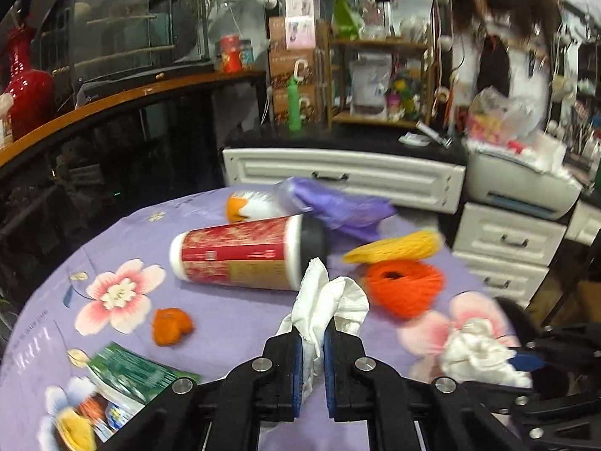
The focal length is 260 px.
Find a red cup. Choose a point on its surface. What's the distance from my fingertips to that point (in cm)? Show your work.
Where the fingertips would meet: at (313, 316), depth ≈ 13.1 cm
Red cup: at (246, 256), depth ≈ 25.0 cm
Ahead = object depth - fingertip depth = 25.0 - 13.1 = 11.9 cm
Right of the fingertips ≈ -6.6 cm
Down from the fingertips ≈ -2.8 cm
Distance = √(ahead² + right² + down²) = √(11.9² + (-6.6)² + (-2.8)²) = 13.9 cm
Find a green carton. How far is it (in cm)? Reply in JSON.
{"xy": [135, 376], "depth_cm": 14.7}
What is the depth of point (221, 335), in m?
0.245
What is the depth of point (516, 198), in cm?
56.9
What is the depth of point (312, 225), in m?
0.250
